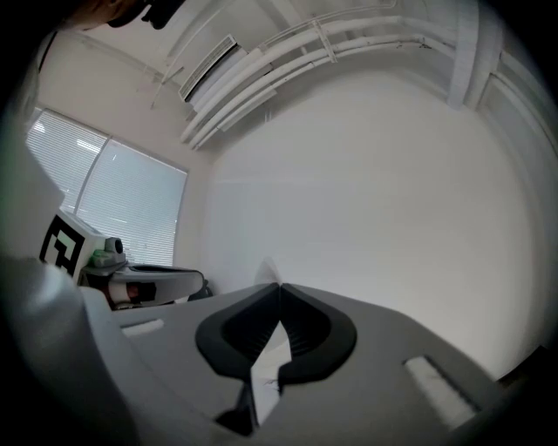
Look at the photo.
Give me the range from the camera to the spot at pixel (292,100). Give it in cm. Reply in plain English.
Measured from the camera, the spot at pixel (292,100) is 110.4 cm away.
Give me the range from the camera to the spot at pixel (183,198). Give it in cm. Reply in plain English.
Measured from the camera, the spot at pixel (183,198) is 129.9 cm away.
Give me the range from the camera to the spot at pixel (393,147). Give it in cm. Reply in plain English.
Measured from the camera, the spot at pixel (393,147) is 55.0 cm away.
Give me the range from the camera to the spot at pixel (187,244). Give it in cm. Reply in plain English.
Measured from the camera, the spot at pixel (187,244) is 123.8 cm away.
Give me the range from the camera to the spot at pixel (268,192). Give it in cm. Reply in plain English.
Measured from the camera, the spot at pixel (268,192) is 95.1 cm away.
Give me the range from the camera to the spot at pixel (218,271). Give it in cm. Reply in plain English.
Measured from the camera, the spot at pixel (218,271) is 106.5 cm away.
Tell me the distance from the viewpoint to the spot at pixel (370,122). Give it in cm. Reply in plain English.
Relative to the camera, the spot at pixel (370,122) sits at a depth of 64.2 cm.
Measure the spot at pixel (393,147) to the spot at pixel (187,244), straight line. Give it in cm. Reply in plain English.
Measured in 3D, the distance from the spot at pixel (393,147) to the spot at pixel (187,244) is 192.1 cm.
